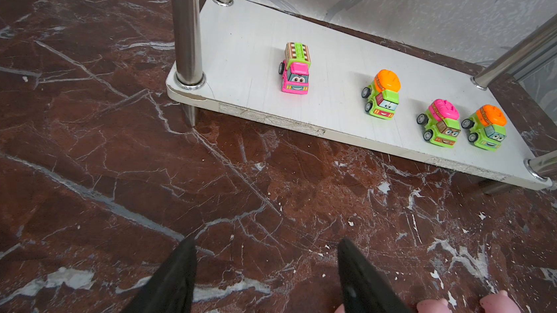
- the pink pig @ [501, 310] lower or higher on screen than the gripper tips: Lower.
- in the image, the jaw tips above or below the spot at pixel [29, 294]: Above.
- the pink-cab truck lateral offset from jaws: Right by 0.031 m.
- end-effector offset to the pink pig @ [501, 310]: Right by 0.241 m, down by 0.175 m and forward by 0.061 m.
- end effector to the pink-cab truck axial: 0.179 m.
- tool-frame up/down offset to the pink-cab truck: Up by 0.036 m.
